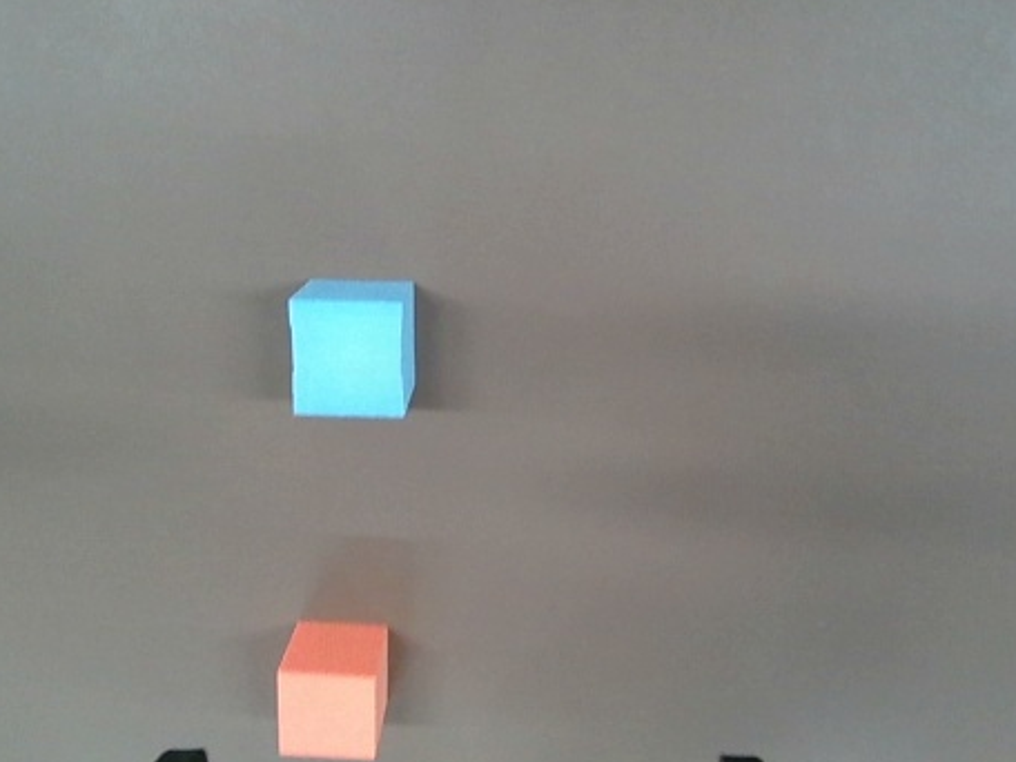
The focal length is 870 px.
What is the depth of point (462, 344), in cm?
51.1
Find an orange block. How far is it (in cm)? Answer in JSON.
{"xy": [335, 687], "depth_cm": 52.4}
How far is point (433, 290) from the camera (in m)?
0.499
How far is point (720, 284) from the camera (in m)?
0.502
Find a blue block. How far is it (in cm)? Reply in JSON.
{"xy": [353, 348], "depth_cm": 44.7}
